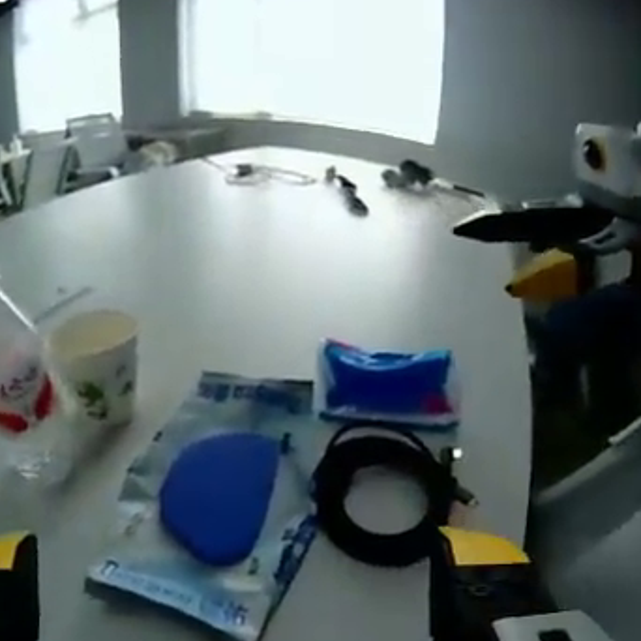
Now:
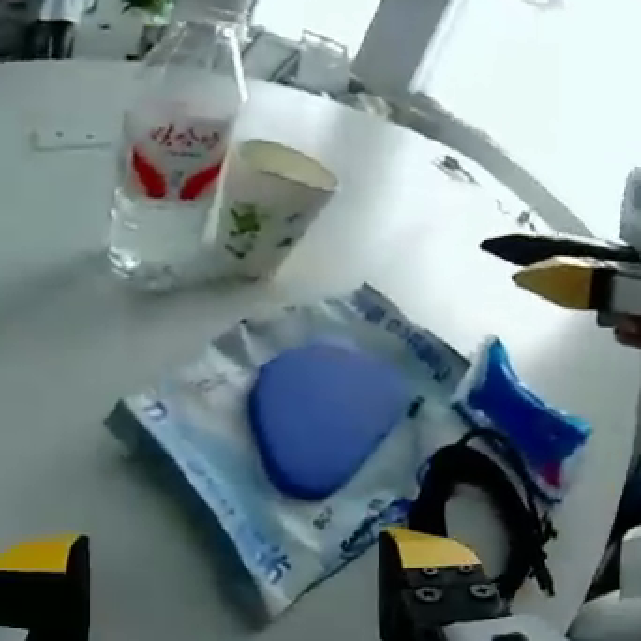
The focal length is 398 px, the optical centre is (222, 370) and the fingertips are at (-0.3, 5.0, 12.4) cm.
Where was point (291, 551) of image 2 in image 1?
[243, 600]
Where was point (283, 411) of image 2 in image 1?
[189, 513]
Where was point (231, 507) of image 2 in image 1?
[188, 596]
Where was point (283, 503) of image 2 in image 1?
[222, 572]
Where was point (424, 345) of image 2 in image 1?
[269, 392]
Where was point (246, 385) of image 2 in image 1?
[155, 512]
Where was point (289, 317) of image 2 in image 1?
[160, 443]
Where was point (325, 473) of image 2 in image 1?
[240, 535]
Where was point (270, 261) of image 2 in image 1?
[126, 405]
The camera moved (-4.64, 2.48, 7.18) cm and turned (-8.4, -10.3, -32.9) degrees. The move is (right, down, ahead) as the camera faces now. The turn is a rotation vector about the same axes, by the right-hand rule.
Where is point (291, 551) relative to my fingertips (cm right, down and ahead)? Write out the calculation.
Match in image 1: (243, 600)
Lens distortion: too large to triangulate
Depth by eye ≈ 15.2 cm
Right of the camera ≈ 2.9 cm
Down from the camera ≈ 7.6 cm
From the fingertips = (right, down, depth) − fingertips = (2.9, 7.6, 15.2) − (-0.3, 5.0, 12.4) = (3.2, 2.6, 2.8) cm
Would the fingertips close on that exact spot? no
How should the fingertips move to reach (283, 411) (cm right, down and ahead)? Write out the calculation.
Match in image 1: (189, 513)
Lens distortion: too large to triangulate
Depth by eye ≈ 19.2 cm
Right of the camera = (x − centre x) × depth ÷ focal length = (283 − 222) × 19.2 ÷ 398 = 2.9 cm
Down from the camera = (y − centre y) × depth ÷ focal length = (411 − 370) × 19.2 ÷ 398 = 2.0 cm
From the fingertips = (right, down, depth) − fingertips = (2.9, 2.0, 19.2) − (-0.3, 5.0, 12.4) = (3.2, -3.0, 6.8) cm
Would the fingertips close on that exact spot? no
